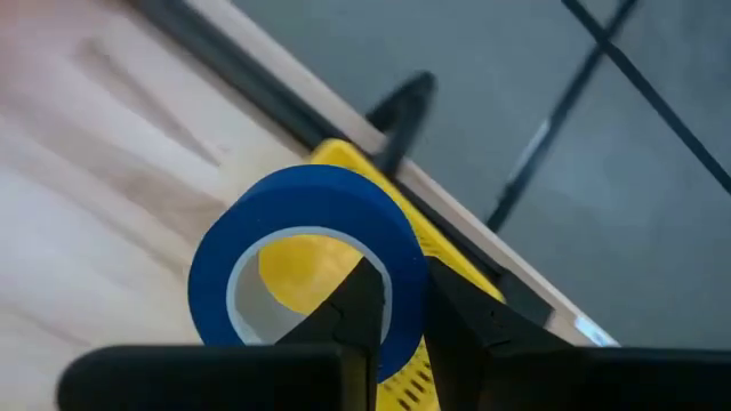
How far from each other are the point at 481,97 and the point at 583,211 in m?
0.617

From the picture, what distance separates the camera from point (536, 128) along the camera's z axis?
1402 mm

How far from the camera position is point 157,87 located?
231 millimetres

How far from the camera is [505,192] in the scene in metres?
1.337

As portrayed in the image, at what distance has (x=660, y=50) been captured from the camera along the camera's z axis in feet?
5.463

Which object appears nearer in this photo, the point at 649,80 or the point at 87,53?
the point at 87,53

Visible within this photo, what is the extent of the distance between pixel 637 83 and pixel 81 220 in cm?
201.7

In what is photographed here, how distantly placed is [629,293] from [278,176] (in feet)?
6.014

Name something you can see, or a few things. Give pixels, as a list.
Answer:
- blue tape roll (303, 244)

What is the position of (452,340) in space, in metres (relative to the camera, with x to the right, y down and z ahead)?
(0.017, 0.027, 0.074)

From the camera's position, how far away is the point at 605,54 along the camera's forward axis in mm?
1549

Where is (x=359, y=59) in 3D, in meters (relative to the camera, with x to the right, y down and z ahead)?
(-0.021, -0.469, 1.182)

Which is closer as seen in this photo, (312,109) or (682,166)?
(312,109)

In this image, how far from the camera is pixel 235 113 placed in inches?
9.68

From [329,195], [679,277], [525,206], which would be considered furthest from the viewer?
[679,277]

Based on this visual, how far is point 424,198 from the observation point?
0.932 ft

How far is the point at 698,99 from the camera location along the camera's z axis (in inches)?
68.28

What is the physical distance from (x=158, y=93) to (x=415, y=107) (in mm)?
163
